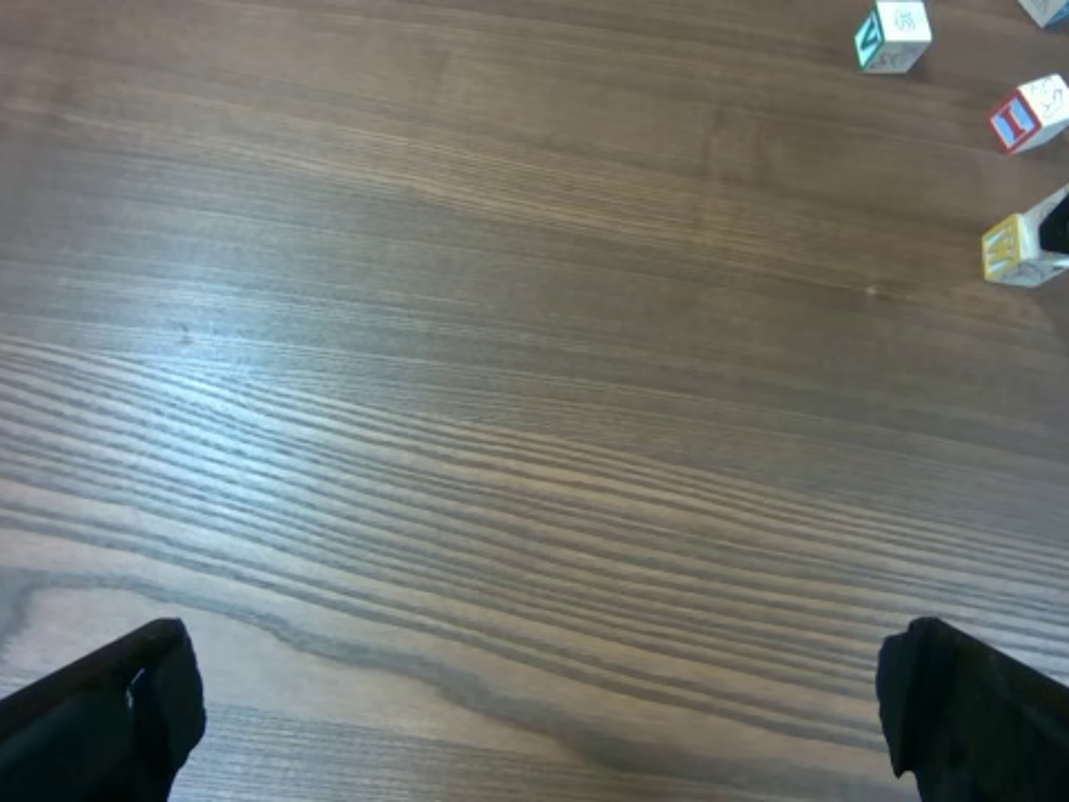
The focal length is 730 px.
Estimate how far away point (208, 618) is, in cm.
33.8
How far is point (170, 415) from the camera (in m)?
0.362
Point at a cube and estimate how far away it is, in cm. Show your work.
Pixel: (894, 34)
Edge pixels: (856, 36), (929, 36)
Size in pixels = 929 - 856 = 73 px
Real size ≈ 4.2 cm
Depth = focal length * real size / size in pixels = 730 * 4.2 / 73 = 42.0 cm
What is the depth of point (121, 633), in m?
0.333
